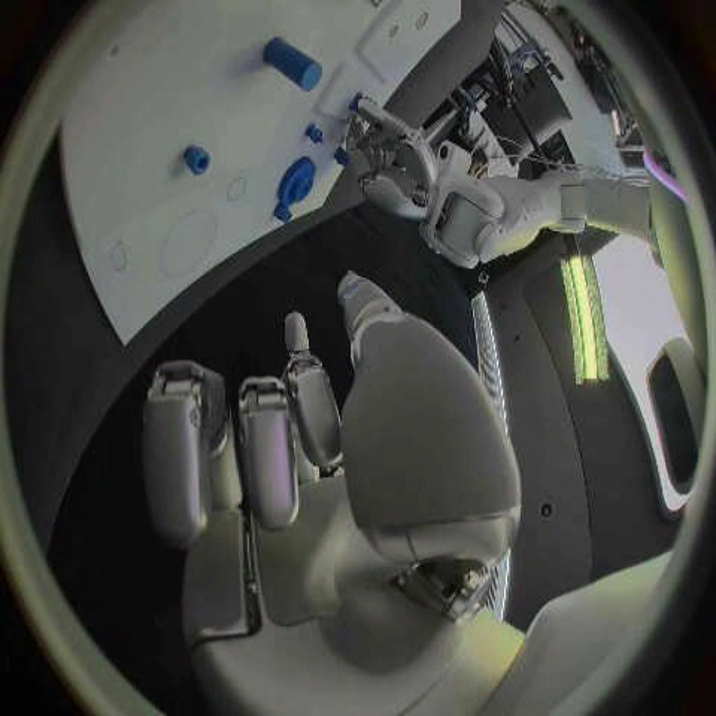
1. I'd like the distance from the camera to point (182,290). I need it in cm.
Looks like 16.9 centimeters.
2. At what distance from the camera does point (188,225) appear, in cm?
The camera is 12.4 centimeters from point (188,225).
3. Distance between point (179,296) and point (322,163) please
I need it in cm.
Looks like 24.8 centimeters.
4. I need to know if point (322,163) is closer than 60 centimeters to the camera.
yes
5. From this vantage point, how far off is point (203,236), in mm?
Roughly 151 millimeters from the viewpoint.
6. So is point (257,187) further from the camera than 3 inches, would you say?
yes
